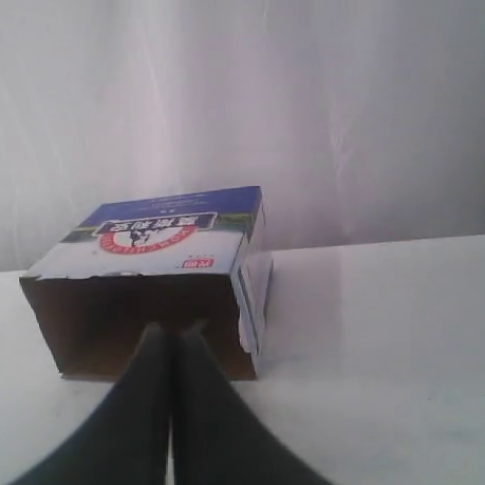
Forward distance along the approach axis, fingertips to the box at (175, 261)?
about 0.388 metres
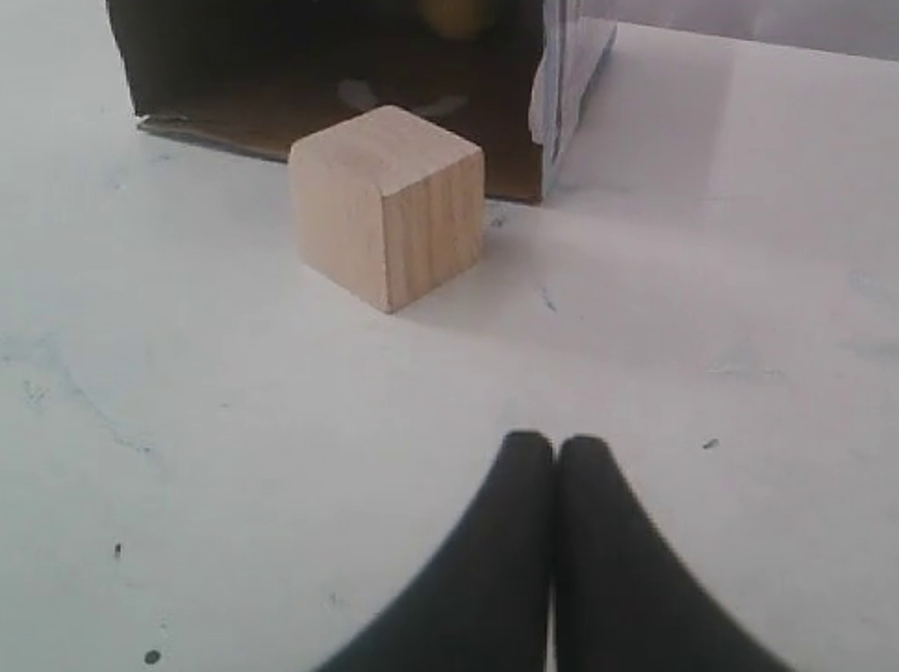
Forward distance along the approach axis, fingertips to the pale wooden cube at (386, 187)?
about 0.255 metres
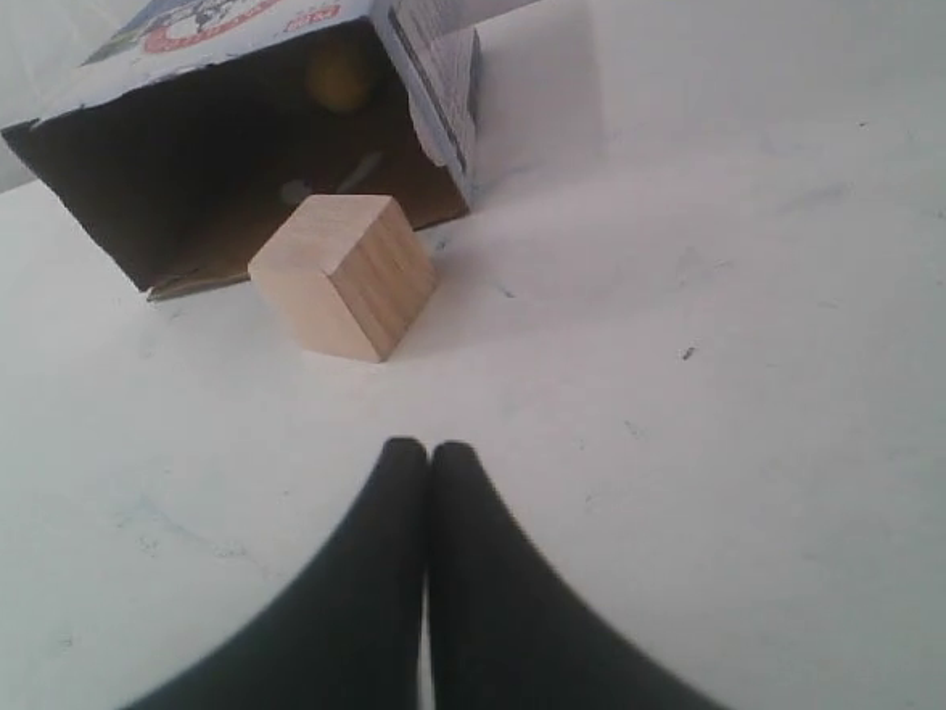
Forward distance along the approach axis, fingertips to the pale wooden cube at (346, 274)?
about 0.249 metres
